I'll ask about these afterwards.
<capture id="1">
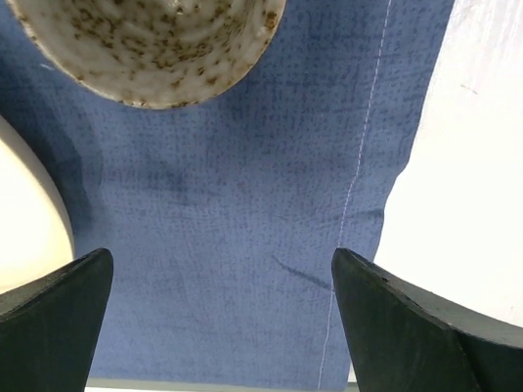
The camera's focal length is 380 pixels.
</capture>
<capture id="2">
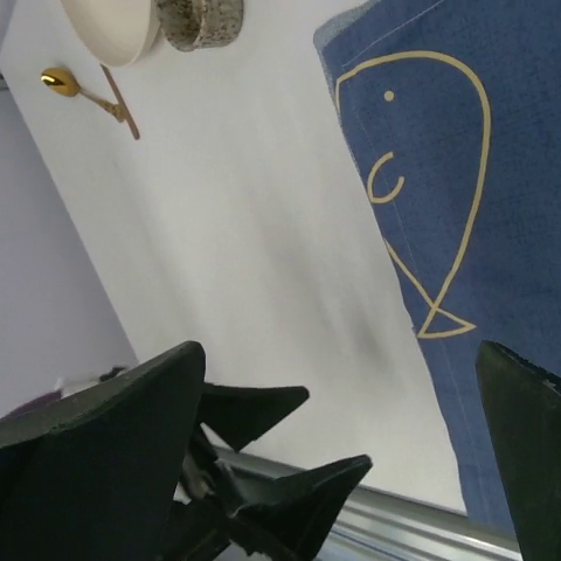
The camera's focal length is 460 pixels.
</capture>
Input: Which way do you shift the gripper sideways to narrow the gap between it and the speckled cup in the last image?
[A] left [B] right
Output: A
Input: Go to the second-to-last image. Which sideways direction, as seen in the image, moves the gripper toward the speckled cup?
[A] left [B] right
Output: A
